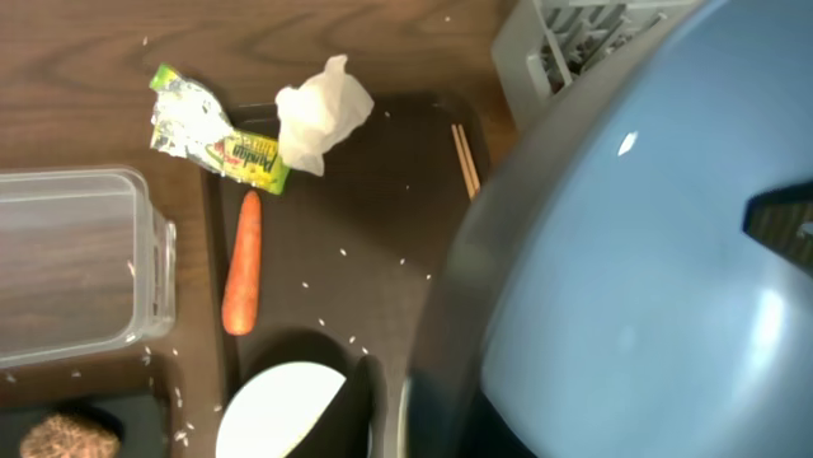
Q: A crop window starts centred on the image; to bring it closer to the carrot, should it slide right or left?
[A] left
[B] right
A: A
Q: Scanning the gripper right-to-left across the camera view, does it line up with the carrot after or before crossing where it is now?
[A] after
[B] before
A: A
